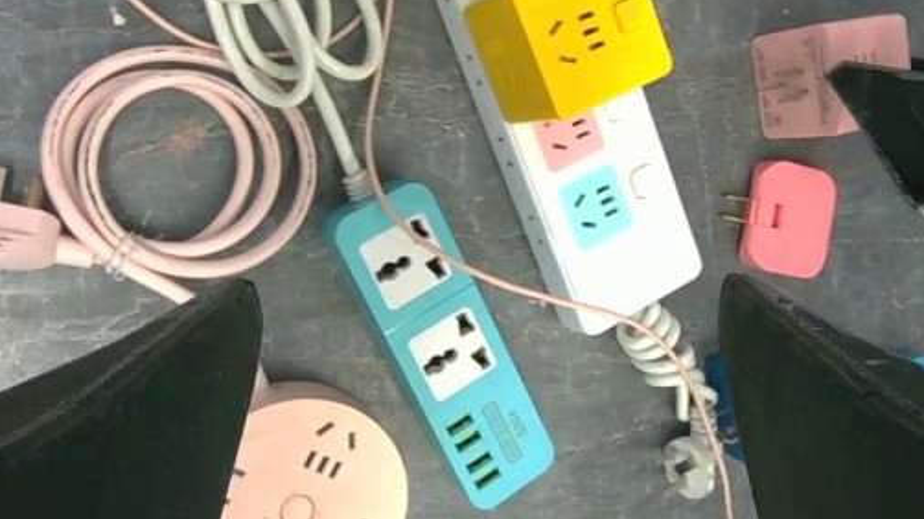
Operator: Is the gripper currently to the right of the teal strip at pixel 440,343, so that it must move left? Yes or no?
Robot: yes
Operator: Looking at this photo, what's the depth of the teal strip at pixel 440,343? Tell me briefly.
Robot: 36.5 centimeters from the camera.
